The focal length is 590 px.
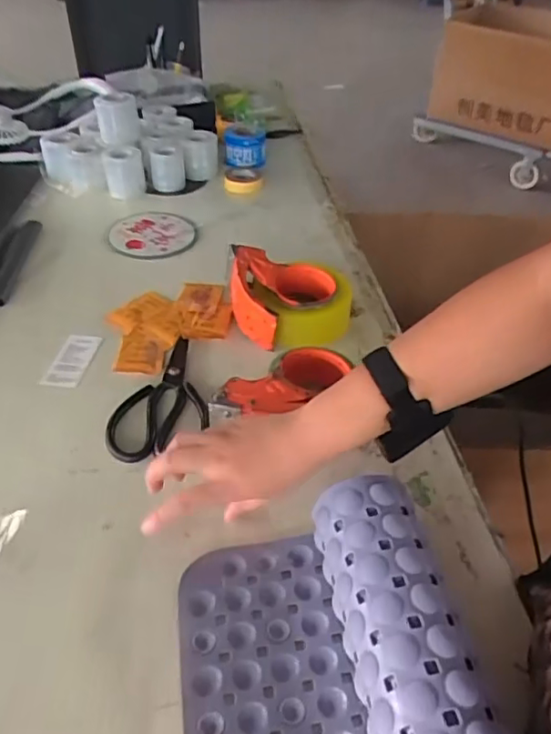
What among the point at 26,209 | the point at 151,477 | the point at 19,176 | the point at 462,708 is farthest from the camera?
the point at 19,176

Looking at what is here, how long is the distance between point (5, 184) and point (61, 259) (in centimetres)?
28.5

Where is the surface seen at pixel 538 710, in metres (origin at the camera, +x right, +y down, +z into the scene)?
(0.172, 0.225, 0.384)

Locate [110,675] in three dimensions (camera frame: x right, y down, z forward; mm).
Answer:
(-123, 230, 442)

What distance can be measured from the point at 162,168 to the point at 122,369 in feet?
1.715

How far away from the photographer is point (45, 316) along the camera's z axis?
0.766m

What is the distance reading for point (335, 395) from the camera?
19.21 inches

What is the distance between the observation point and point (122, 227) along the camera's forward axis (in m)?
0.956

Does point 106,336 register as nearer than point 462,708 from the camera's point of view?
No

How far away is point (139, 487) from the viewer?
57.7cm

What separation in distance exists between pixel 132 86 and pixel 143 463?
40.04 inches

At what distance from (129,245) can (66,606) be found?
58.6cm

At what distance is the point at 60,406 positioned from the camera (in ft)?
2.180

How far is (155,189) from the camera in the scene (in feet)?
3.540

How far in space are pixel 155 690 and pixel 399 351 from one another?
31.5cm

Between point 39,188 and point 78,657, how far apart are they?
848mm

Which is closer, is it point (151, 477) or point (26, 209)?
point (151, 477)

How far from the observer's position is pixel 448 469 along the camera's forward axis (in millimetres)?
605

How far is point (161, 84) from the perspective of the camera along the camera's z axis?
1340 millimetres

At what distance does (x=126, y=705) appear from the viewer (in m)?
0.428

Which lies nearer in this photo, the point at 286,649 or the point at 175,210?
the point at 286,649

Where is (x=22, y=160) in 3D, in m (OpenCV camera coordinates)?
(-0.460, -0.376, 1.094)

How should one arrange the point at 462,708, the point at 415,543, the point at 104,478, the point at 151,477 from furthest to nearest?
1. the point at 104,478
2. the point at 151,477
3. the point at 415,543
4. the point at 462,708
